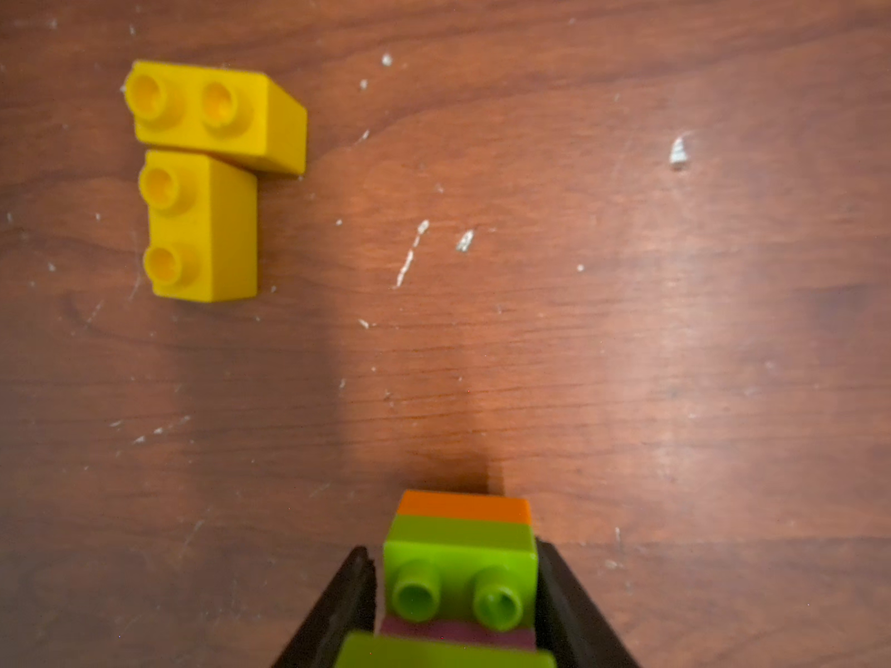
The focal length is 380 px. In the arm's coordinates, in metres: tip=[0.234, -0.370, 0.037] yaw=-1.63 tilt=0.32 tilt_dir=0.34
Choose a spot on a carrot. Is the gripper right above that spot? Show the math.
Carrot: pixel (459, 569)
Spot straight below the gripper: (455, 557)
Error right in the image ≈ 0.002 m
Error up in the image ≈ 0.009 m (measured in the arm's xy plane; from this camera angle, the point appears below the landing spot)
Image right, in the arm's axes = (cos(yaw), sin(yaw)) = (cos(-1.63), sin(-1.63)) = (-0.059, -0.998)
Image up, in the arm's axes = (-sin(yaw), cos(yaw)) = (0.998, -0.059)
Move = error right × image right + error up × image up = 0.002 × (-0.059, -0.998) + 0.009 × (0.998, -0.059) = (0.009, -0.003) m
New position = tip + move = (0.234, -0.370) + (0.009, -0.003) = (0.243, -0.373) m
Length of the move = √(0.009² + (-0.003)²) = 0.009 m
Lined up (within 0.02 m)? 0.009 < 0.02, so yes
